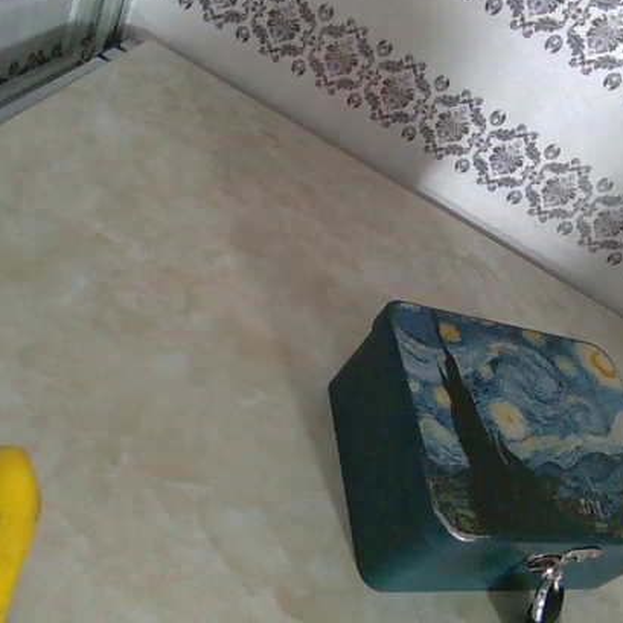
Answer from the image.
Taking rightward in the camera view as positive, is the sideways position of the padlock near (552, 587) minus that of the gripper positive or negative? -> positive
If the arm reached for the image centre instead of the padlock near (552, 587), which way would it be off from the padlock near (552, 587), left or right? -> left
